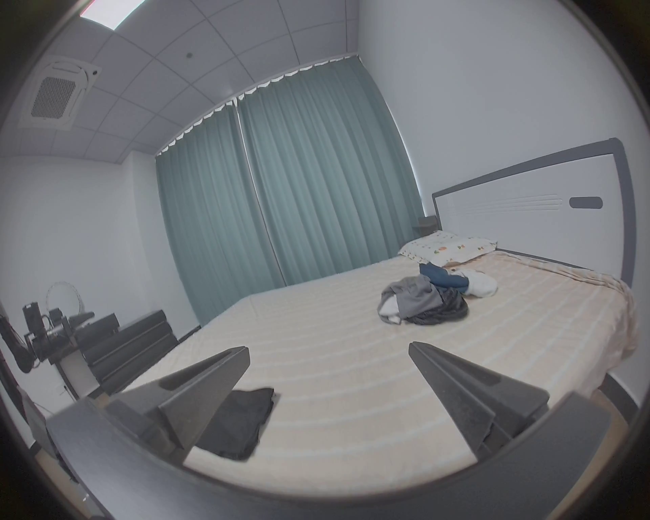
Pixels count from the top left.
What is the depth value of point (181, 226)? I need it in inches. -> around 79.9 in
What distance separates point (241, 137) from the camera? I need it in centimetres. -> around 172.8 cm
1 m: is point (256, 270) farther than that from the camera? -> yep
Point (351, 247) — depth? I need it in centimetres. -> around 185.2 cm
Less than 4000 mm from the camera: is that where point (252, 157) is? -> yep
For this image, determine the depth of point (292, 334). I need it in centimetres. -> around 72.4 cm
